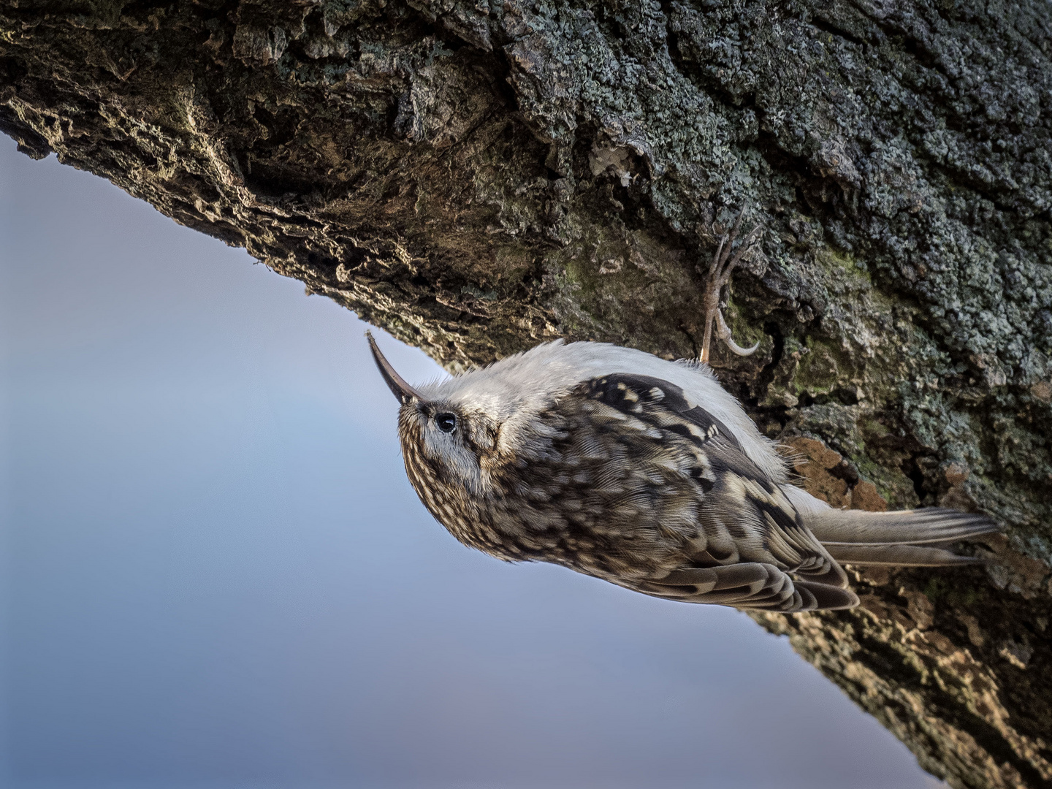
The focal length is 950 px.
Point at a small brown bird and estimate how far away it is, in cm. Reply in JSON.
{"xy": [642, 483], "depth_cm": 17.3}
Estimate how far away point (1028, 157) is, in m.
0.172
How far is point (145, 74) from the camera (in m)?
0.137
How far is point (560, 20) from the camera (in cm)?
14.8
